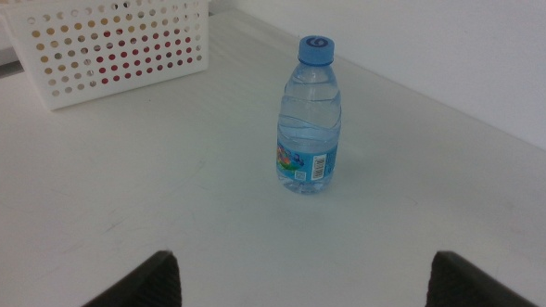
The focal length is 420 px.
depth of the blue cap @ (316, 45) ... 14.2 inches
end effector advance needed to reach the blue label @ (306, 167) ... 11.6 inches
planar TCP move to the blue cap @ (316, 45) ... Right by 0.8 inches, then up by 1.7 inches
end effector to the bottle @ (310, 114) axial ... 11.0 inches
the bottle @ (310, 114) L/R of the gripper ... Right
